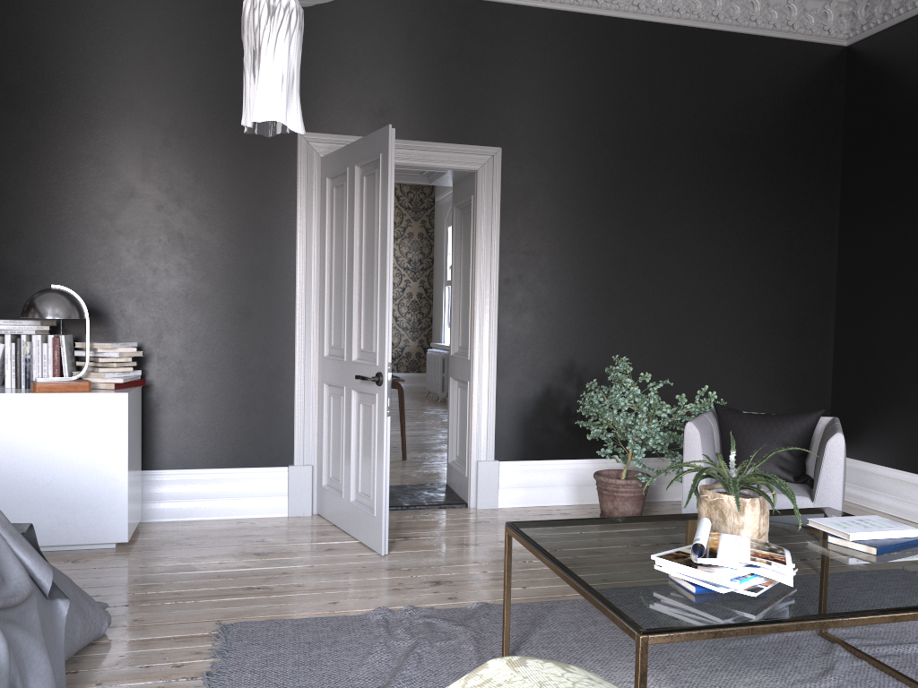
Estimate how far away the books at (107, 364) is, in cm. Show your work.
Opposite edges: (76, 364), (137, 363)
Real size ≈ 36.5 cm
Size in pixels = sqrt((137 - 76)^2 + (364 - 363)^2) = 61 px
Focal length ≈ 790 px
Depth = focal length * real size / size in pixels = 790 * 36.5 / 61 = 472.7 cm
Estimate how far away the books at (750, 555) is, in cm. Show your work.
Opposite edges: (693, 557), (793, 582)
Real size ≈ 30.8 cm
Size in pixels = sqrt((793 - 693)^2 + (582 - 557)^2) = 103 px
Depth = focal length * real size / size in pixels = 790 * 30.8 / 103 = 236.2 cm
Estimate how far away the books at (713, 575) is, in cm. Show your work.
Opposite edges: (654, 564), (760, 582)
Real size ≈ 31.6 cm
Size in pixels = sqrt((760 - 654)^2 + (582 - 564)^2) = 108 px
Depth = focal length * real size / size in pixels = 790 * 31.6 / 108 = 231.1 cm
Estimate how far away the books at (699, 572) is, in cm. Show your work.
Opposite edges: (651, 554), (748, 574)
Real size ≈ 29.2 cm
Size in pixels = sqrt((748 - 651)^2 + (574 - 554)^2) = 99 px
Depth = focal length * real size / size in pixels = 790 * 29.2 / 99 = 233.0 cm
